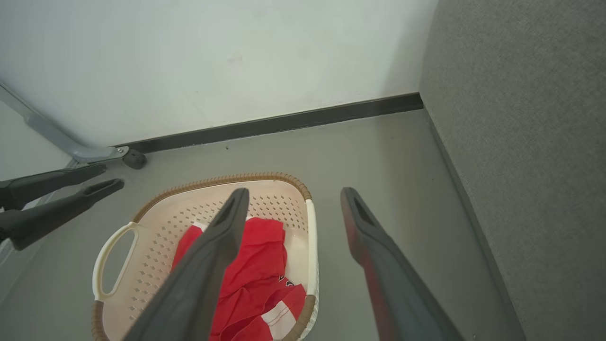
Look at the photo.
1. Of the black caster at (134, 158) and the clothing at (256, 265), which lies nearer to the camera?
clothing
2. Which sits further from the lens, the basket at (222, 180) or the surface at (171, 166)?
surface at (171, 166)
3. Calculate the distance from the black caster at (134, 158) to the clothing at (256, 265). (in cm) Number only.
54.2
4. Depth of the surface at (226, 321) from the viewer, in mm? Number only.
360
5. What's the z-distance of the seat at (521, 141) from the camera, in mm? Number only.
190
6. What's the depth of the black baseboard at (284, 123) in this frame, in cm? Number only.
60.3
